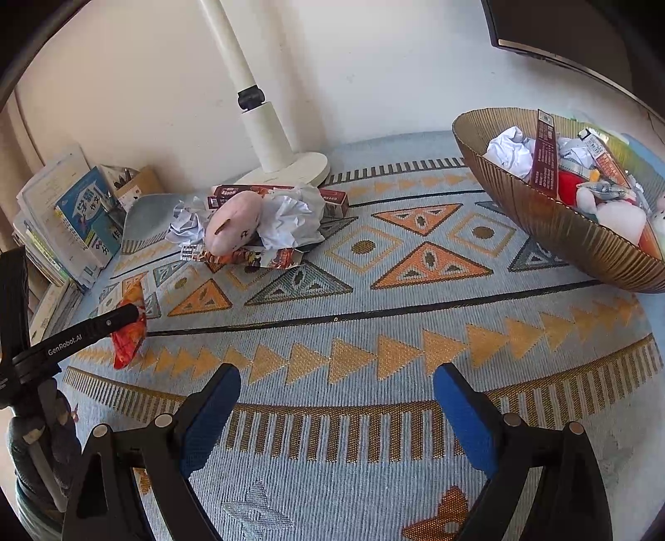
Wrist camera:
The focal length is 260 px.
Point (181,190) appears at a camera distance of 0.433 metres.
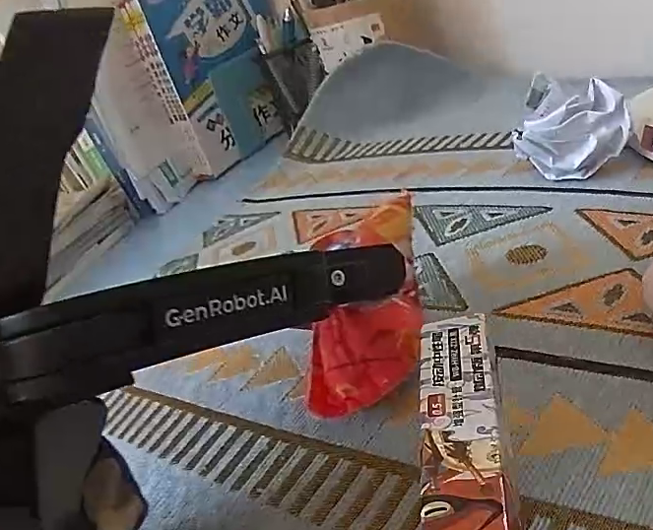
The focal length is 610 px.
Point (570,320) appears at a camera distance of 0.217 metres.
